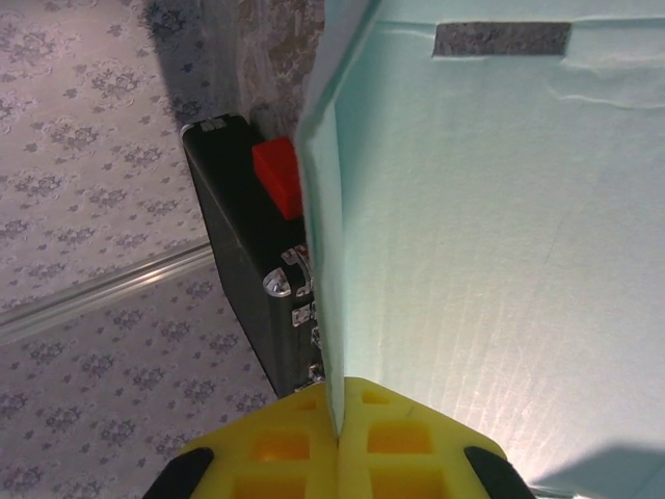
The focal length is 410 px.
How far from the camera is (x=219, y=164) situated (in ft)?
1.141

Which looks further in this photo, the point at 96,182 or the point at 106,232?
the point at 106,232

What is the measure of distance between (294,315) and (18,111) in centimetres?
38.2

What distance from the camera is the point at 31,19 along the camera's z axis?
372 millimetres

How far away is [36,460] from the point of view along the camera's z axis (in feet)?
1.931

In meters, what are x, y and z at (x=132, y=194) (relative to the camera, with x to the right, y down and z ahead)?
(-0.300, -0.082, 0.601)

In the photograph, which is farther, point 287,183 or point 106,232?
point 106,232

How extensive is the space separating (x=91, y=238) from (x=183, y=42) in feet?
1.138

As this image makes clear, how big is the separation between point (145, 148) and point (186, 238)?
238 millimetres

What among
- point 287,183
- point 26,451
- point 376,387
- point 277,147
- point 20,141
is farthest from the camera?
point 26,451

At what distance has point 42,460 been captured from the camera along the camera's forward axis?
1.933 ft

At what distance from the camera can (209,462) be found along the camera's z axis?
0.198ft

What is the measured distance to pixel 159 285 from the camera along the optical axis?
2.459 feet

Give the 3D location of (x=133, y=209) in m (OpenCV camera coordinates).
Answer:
(-0.310, -0.063, 0.625)

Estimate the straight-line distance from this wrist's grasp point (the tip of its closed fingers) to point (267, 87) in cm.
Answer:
28.9

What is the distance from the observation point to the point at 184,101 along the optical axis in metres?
0.518

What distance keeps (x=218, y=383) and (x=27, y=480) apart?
0.285 m

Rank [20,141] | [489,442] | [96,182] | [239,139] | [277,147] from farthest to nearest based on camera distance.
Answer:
[96,182], [20,141], [239,139], [277,147], [489,442]

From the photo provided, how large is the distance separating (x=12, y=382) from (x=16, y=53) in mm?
513

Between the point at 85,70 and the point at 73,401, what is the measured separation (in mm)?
499

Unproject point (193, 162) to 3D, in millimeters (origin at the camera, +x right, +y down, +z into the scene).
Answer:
(-126, -79, 365)

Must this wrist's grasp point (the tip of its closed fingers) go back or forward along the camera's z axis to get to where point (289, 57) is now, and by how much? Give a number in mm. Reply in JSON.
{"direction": "forward", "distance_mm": 176}

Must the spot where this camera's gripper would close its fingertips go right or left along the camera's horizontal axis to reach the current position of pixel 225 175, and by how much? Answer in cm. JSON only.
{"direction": "left", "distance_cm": 9.2}

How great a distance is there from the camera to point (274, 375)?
45.1 cm

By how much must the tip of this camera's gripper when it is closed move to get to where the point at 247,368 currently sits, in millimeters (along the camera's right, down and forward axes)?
(-148, 166, 596)

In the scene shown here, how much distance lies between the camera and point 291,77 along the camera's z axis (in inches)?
10.96
